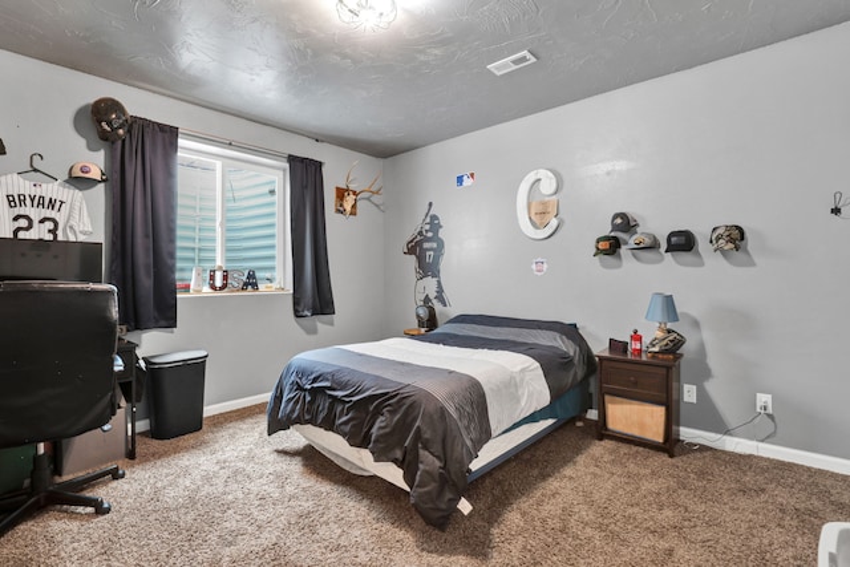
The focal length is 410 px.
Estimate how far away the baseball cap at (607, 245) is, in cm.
312.6
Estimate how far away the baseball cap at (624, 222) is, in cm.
308.0
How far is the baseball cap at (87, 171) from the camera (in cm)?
277.9
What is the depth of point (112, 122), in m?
2.818
